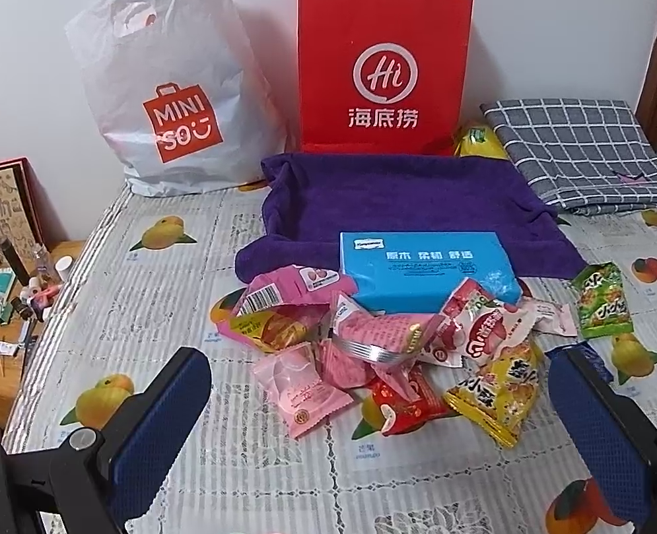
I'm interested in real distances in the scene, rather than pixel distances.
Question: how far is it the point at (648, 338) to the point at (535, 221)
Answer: 20.5 cm.

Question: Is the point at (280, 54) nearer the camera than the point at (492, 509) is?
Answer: Nope.

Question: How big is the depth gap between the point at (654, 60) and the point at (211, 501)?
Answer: 28.7 cm.

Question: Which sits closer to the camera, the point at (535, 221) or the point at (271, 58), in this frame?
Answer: The point at (535, 221).

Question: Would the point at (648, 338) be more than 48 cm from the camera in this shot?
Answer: Nope.

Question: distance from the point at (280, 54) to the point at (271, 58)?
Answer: 1.7 cm.

